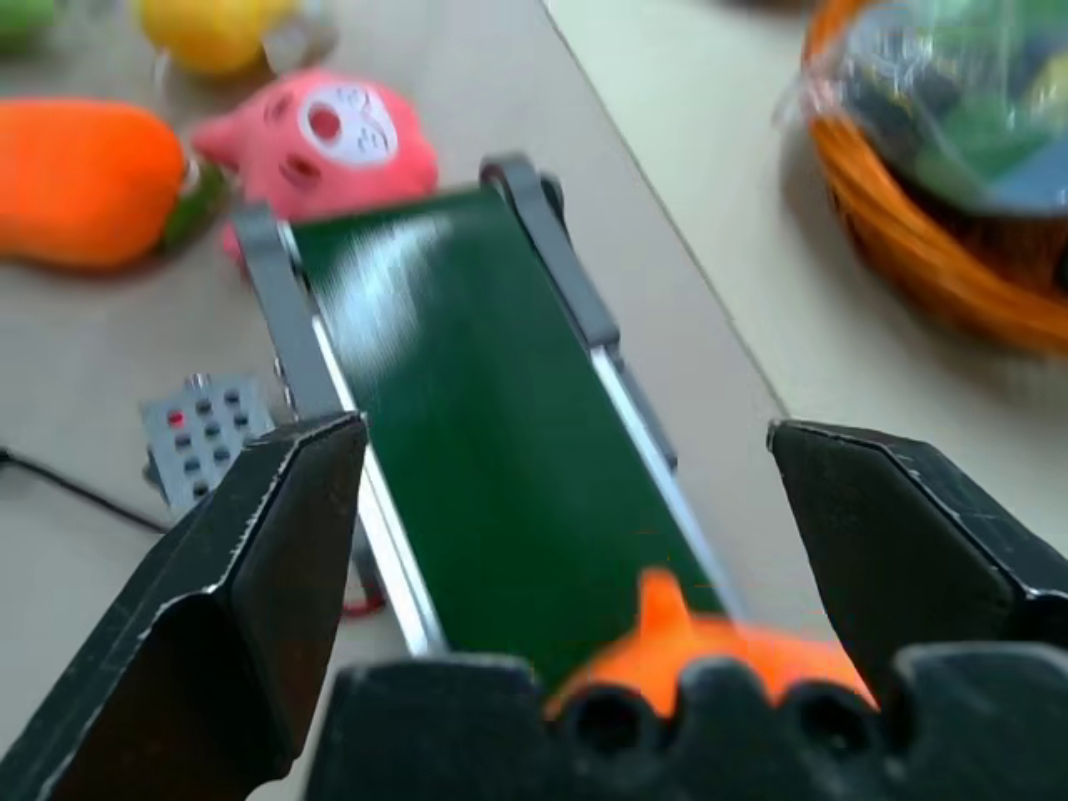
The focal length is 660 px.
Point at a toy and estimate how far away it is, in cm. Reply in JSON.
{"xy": [324, 146], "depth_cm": 26.4}
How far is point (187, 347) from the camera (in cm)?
26.2
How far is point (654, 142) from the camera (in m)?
0.378
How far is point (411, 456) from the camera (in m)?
0.192
